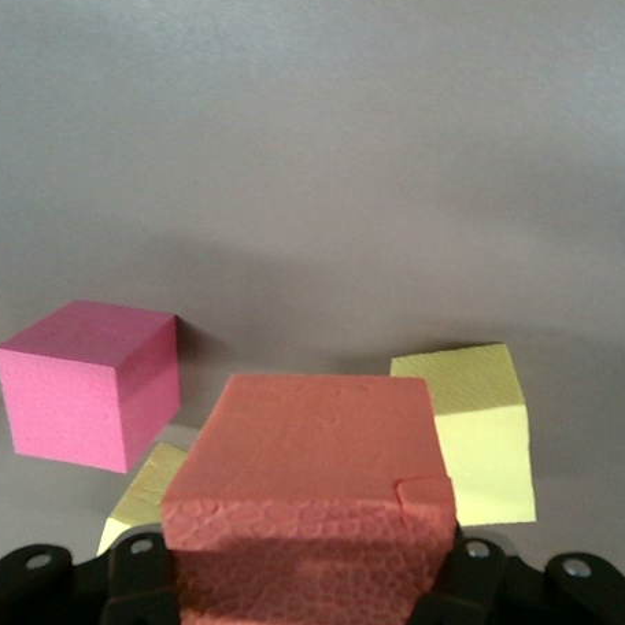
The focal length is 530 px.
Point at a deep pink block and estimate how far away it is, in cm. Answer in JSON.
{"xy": [88, 377], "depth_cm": 23.7}
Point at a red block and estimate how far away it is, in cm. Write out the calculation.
Location: (307, 507)
Opposite edges: (162, 506), (454, 506)
Span in the image = 454 - 162 = 292 px
Physical span ~ 5.8 cm
Depth = focal length * physical span / span in the image = 530 * 5.8 / 292 = 10.5 cm
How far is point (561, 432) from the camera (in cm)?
29.0
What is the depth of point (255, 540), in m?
0.107
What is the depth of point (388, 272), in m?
0.264
